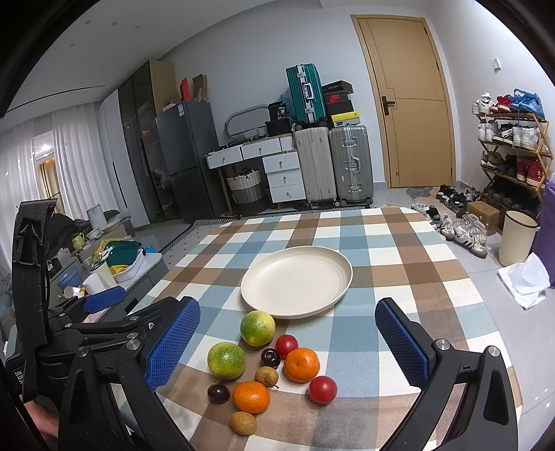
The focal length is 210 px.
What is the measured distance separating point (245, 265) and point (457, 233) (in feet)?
4.320

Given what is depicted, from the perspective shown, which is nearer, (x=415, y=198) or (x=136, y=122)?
(x=415, y=198)

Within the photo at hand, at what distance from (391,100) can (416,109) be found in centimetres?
32.2

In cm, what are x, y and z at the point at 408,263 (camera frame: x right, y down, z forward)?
(24.0, 4.6, 37.3)

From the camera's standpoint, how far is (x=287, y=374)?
215 mm

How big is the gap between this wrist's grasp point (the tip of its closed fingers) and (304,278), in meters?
0.274

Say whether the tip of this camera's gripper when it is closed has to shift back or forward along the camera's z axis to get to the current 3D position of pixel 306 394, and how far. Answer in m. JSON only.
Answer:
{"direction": "forward", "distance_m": 0.072}

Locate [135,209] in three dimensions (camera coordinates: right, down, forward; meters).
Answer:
(-2.584, -0.534, 2.927)

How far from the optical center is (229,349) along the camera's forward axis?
0.764 feet

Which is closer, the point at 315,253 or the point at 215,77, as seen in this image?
the point at 315,253

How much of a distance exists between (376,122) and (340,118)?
0.540 m

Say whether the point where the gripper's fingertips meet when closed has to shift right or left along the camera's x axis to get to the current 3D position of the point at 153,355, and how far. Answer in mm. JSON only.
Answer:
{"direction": "left", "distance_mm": 50}

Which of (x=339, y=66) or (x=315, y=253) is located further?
(x=339, y=66)

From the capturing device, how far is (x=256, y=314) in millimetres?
279

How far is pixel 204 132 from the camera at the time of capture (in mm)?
2240

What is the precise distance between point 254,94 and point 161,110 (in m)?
1.293

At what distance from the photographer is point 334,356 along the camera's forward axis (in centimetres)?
24.3

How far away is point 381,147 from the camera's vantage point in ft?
7.052

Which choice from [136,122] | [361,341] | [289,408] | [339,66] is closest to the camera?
[289,408]

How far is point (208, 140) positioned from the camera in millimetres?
2310

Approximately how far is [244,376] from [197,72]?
3.452 m

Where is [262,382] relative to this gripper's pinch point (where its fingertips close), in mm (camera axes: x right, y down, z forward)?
(-31, 130, 81)

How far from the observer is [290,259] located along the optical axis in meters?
0.459

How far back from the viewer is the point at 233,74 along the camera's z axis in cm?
209.1

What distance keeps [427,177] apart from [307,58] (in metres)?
2.054

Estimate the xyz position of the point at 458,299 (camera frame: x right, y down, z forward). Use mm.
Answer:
(280, 96, 256)

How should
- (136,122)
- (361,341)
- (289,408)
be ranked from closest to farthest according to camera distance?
(289,408) → (361,341) → (136,122)
